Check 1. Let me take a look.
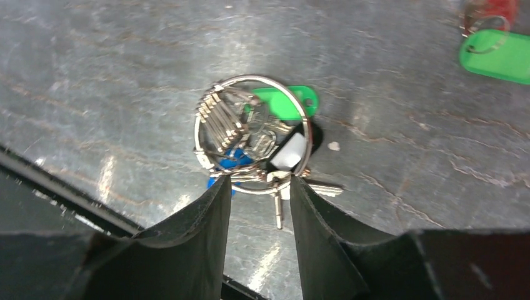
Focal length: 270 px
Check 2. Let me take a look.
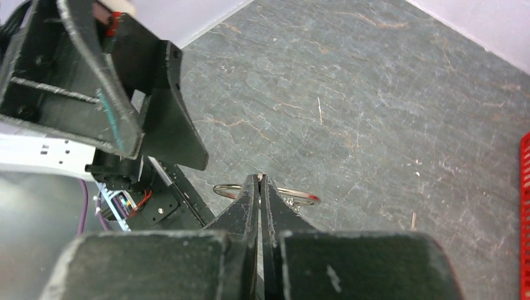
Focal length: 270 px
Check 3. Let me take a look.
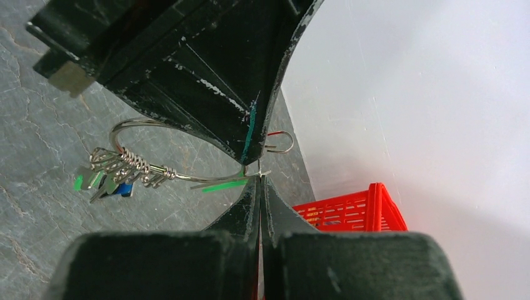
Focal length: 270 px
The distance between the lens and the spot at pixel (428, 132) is 62.9 centimeters.
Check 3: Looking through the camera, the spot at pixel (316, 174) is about 81.7 centimeters away.
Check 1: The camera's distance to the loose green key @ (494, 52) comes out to 14.3 centimeters.
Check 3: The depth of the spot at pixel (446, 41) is 56.1 centimeters.
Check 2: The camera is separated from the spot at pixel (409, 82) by 59.8 centimeters.
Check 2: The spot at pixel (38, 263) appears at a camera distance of 51.6 centimeters.
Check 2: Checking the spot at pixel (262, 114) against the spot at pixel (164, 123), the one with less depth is the spot at pixel (164, 123).
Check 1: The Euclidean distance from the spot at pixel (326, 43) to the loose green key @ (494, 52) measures 8.8 centimeters.
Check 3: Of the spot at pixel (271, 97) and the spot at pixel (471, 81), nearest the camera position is the spot at pixel (271, 97).
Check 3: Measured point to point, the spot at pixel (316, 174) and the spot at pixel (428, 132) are 31.6 centimeters apart.
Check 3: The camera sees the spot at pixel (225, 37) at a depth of 9.0 centimeters.
